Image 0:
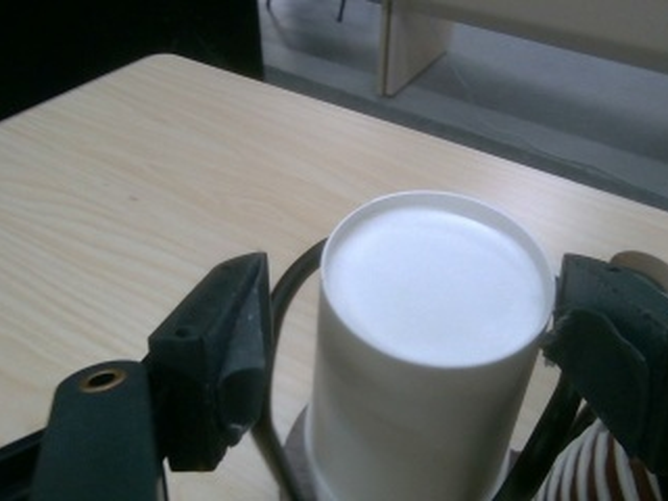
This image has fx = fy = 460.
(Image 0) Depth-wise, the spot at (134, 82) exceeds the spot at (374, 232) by 37.1 centimeters.
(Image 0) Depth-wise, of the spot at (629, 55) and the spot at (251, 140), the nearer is the spot at (251, 140).
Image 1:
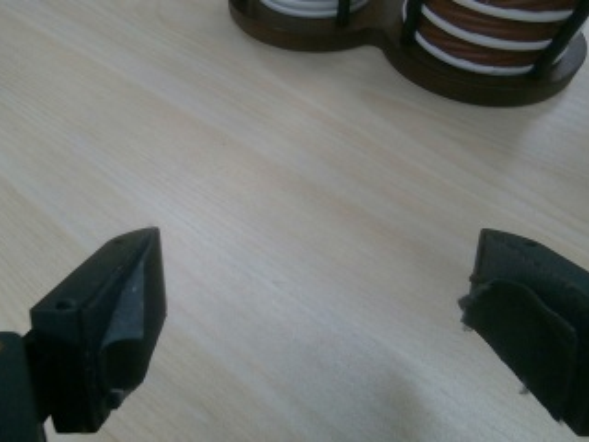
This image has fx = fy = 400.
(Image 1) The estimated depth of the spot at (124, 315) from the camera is 7.2 centimeters.
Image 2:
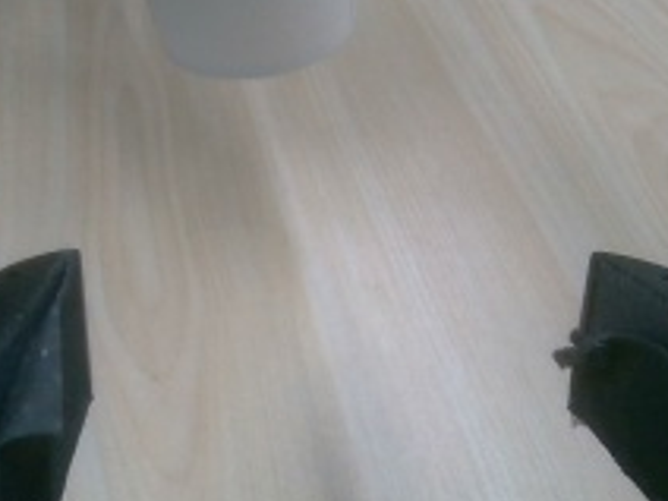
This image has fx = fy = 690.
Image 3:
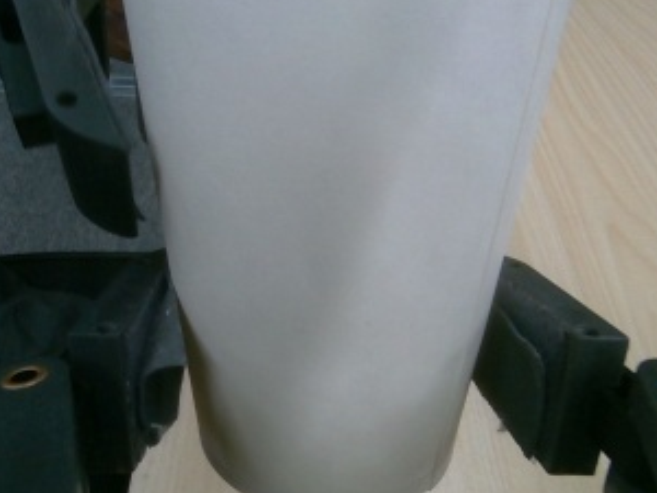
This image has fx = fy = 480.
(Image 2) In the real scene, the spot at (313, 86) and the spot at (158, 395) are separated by 13.6 centimeters, point to point.
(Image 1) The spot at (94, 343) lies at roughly 6.3 centimeters from the camera.
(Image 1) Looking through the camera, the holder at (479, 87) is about 19.6 centimeters away.
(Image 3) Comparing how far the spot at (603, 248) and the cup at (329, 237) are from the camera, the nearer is the cup at (329, 237).
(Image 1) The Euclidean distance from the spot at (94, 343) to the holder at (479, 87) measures 19.9 centimeters.
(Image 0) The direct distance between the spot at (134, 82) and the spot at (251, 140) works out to 17.6 centimeters.
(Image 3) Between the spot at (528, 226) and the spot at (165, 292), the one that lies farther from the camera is the spot at (528, 226).
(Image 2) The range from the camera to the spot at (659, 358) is 8.5 centimeters.
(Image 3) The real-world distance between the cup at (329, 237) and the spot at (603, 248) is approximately 26.1 centimeters.
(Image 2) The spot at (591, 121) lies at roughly 26.2 centimeters from the camera.
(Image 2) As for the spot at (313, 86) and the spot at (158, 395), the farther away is the spot at (313, 86).
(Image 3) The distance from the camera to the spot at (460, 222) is 6.6 centimeters.
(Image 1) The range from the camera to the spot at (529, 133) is 19.2 centimeters.
